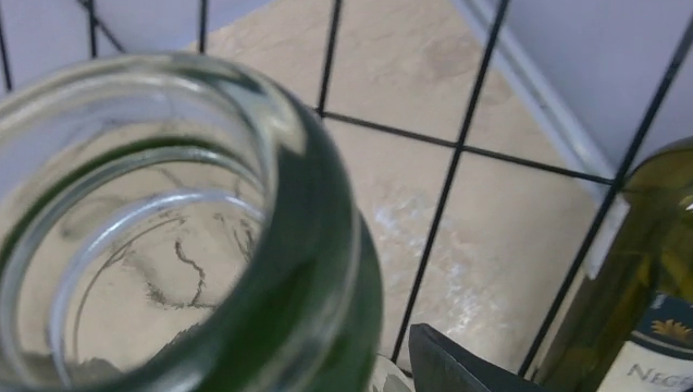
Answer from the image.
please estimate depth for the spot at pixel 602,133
It's about 42.1 centimeters away.
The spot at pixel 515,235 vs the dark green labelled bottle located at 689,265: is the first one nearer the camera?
Nope.
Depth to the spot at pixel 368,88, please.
About 44.1 centimeters from the camera.
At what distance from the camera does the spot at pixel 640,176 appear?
I'd say 24.1 centimeters.
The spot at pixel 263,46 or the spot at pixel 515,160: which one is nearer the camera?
The spot at pixel 515,160 is nearer the lens.
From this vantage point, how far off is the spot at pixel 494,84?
Roughly 42.9 centimeters.
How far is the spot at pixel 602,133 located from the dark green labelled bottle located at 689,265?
~22.7 centimeters
